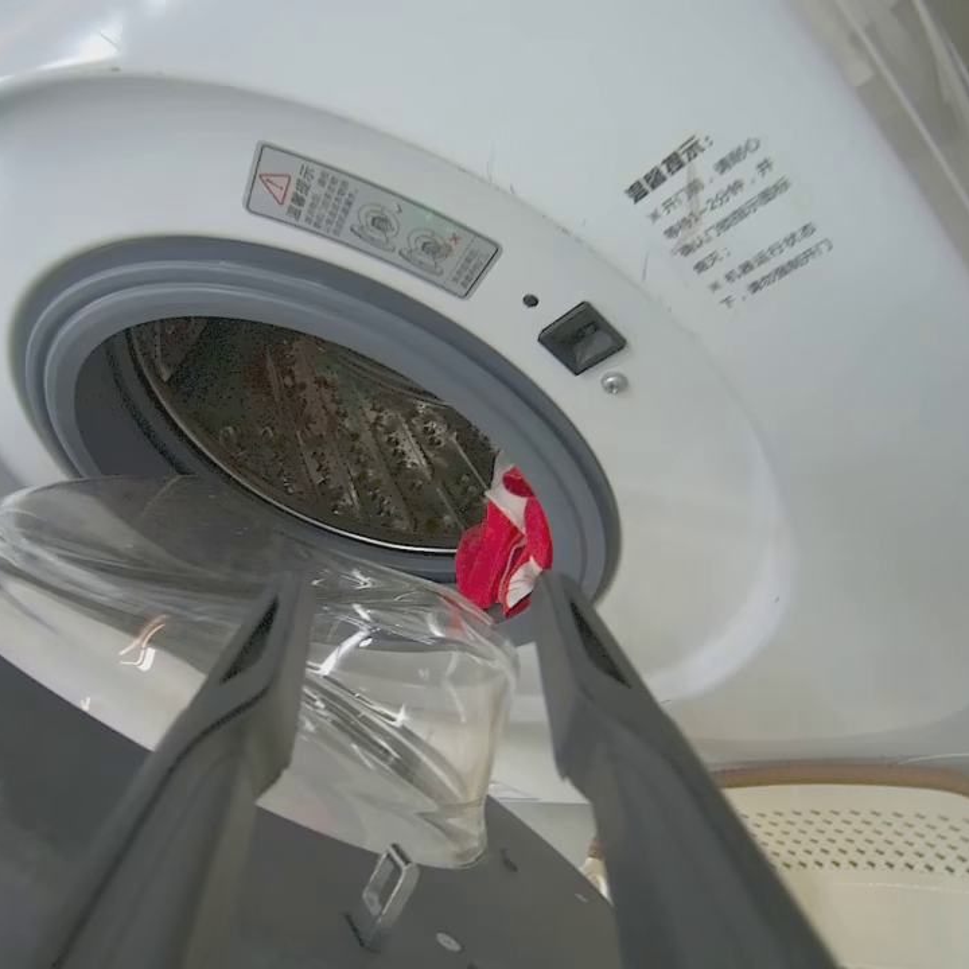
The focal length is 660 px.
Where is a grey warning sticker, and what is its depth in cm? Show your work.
Position in the image: (303, 193)
Endpoints: (252, 173), (487, 269)
Apparent size = √((487 - 252)² + (269 - 173)²) = 254 px
Real size ≈ 8.3 cm
Distance = focal length · real size / apparent size = 660 · 8.3 / 254 = 21.6 cm
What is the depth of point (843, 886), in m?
0.482
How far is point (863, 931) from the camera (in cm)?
45.8
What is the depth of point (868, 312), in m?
0.171
